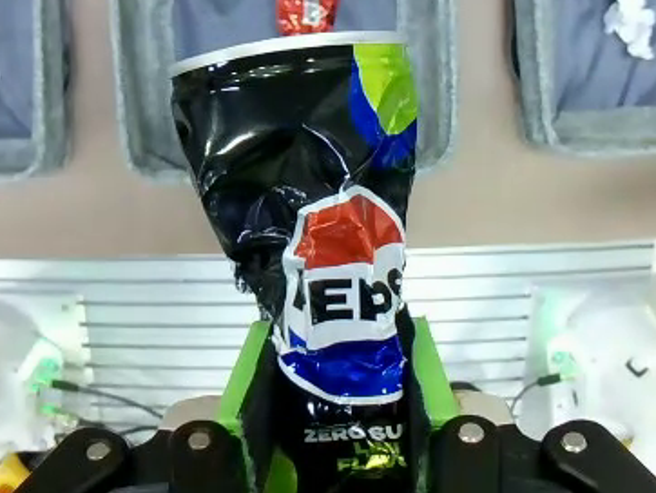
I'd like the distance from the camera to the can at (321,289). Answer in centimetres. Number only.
12.6
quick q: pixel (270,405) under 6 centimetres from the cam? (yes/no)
no
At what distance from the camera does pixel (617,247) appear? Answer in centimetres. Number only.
81.1
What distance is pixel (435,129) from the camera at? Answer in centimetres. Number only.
57.6
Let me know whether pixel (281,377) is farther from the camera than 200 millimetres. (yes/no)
no
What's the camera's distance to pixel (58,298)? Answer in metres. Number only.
0.797
